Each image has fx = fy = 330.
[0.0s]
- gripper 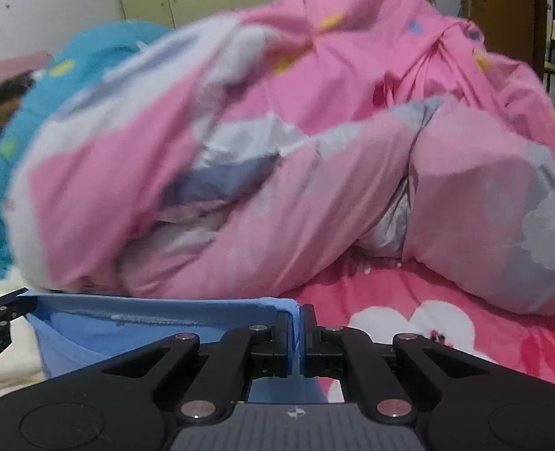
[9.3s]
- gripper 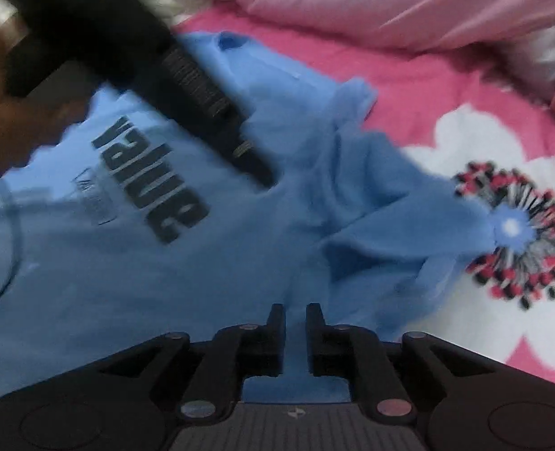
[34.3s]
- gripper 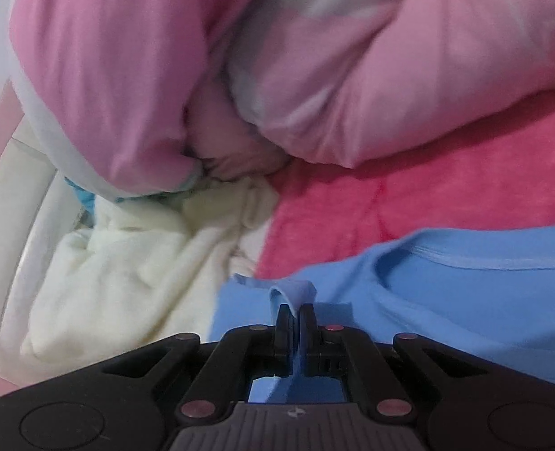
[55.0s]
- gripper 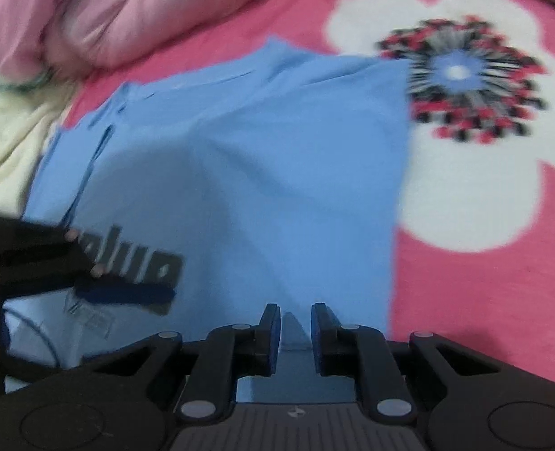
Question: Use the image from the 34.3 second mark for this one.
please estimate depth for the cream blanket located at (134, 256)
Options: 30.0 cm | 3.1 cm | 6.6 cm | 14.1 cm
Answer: 30.0 cm

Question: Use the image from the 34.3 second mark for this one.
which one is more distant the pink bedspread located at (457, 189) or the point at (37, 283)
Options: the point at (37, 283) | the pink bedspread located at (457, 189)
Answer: the point at (37, 283)

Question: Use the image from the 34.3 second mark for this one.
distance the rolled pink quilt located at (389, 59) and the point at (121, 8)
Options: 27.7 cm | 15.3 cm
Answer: 15.3 cm

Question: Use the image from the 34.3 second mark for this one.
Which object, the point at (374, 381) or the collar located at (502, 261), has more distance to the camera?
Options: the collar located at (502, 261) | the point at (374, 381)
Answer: the collar located at (502, 261)

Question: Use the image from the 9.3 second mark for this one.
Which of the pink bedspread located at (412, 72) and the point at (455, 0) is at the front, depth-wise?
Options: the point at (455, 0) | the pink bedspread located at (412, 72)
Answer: the point at (455, 0)

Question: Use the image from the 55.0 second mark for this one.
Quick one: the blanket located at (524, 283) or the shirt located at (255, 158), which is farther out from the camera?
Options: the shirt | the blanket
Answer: the shirt

